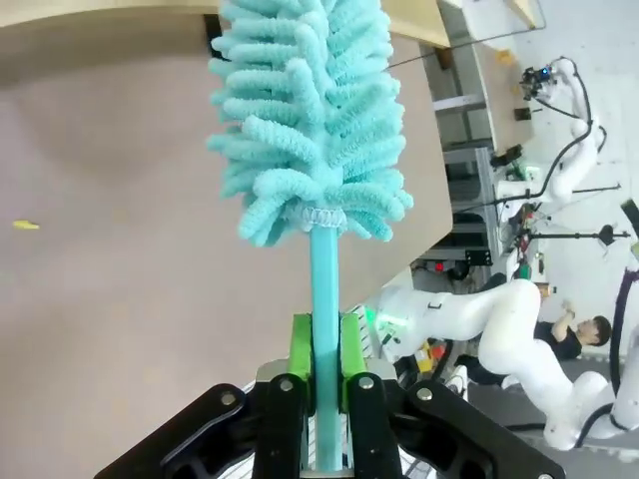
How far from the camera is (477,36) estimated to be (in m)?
1.597

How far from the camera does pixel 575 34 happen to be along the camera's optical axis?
90.41 inches

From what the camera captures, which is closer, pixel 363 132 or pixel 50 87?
pixel 363 132

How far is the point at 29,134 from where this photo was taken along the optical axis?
276 millimetres

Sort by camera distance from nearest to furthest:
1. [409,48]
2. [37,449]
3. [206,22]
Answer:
[37,449] < [206,22] < [409,48]

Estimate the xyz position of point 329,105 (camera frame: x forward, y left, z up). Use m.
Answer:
(0.124, -0.004, 0.050)

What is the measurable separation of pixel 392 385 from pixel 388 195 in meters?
0.066

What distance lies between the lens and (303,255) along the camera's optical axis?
55.7cm

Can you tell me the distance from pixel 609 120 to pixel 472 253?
84.79 inches

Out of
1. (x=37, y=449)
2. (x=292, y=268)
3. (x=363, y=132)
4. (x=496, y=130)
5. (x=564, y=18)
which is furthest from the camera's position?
(x=564, y=18)

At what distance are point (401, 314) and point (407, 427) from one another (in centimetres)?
81.5

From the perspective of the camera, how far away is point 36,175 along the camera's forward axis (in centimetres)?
28.7

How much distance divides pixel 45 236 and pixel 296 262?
1.153 feet

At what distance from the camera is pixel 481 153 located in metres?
1.731

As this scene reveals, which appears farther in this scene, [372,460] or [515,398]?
[515,398]

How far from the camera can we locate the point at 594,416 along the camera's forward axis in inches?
22.74

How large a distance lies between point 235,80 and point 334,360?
0.367 ft

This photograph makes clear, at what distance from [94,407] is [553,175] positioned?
200.7 centimetres

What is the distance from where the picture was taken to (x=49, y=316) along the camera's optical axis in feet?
0.982

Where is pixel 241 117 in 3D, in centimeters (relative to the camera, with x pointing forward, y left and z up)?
(12.4, 2.8, 4.6)

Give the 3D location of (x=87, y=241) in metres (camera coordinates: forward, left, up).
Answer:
(0.333, 0.248, 0.004)

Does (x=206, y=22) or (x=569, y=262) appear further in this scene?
(x=569, y=262)

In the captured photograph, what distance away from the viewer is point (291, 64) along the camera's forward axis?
110mm
